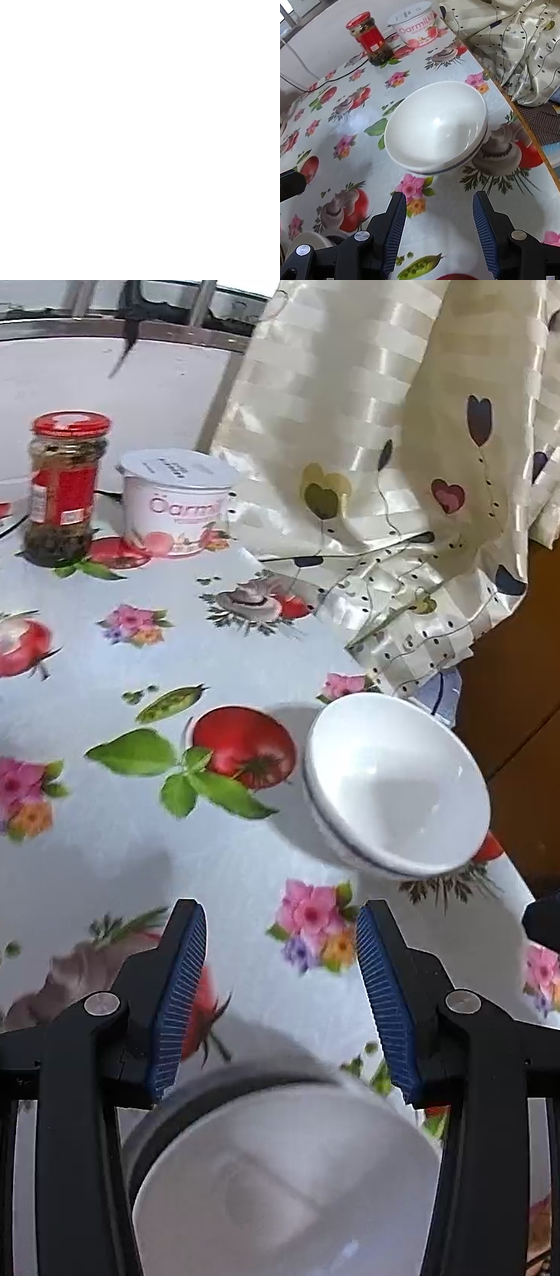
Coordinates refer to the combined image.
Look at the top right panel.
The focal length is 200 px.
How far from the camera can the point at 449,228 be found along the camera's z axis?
19.2 cm

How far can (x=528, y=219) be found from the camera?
0.161 metres

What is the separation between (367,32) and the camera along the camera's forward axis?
408 millimetres

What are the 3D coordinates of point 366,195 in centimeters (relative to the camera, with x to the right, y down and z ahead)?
(-7.4, 7.6, 26.4)

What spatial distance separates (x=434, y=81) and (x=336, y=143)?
0.711 feet

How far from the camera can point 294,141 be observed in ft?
1.551

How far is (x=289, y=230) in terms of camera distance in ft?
0.979

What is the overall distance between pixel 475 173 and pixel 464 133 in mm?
47

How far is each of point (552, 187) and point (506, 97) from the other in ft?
0.436

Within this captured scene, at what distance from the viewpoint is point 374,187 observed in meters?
0.266

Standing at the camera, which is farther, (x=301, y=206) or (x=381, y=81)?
(x=381, y=81)

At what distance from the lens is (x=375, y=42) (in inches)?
17.04

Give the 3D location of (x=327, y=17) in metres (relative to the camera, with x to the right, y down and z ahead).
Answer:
(-0.310, -0.400, 0.526)

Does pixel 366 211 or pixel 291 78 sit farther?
pixel 291 78

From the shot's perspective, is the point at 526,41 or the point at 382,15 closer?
the point at 526,41

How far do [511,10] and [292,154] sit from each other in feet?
2.117

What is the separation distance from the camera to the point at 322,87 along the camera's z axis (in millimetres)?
598

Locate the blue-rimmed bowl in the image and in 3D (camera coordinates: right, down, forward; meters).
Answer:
(435, 131), at (0.018, -0.010, 0.244)
